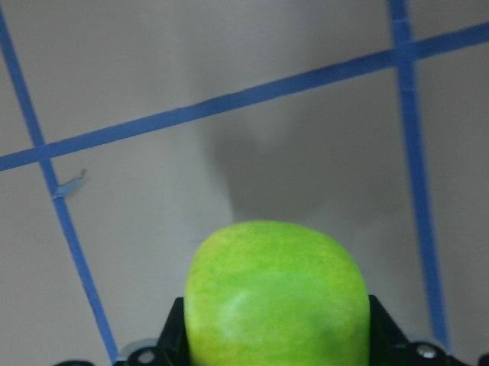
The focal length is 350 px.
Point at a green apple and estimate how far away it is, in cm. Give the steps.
Position in the image: (276, 296)
Edges: (185, 293), (367, 293)
Span in the image = 367 - 185 = 182 px
Real span ≈ 6.8 cm
Depth = focal length · real span / span in the image = 350 · 6.8 / 182 = 13.1 cm
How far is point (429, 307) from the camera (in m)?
0.231
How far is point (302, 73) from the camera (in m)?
0.207
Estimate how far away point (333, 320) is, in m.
0.121
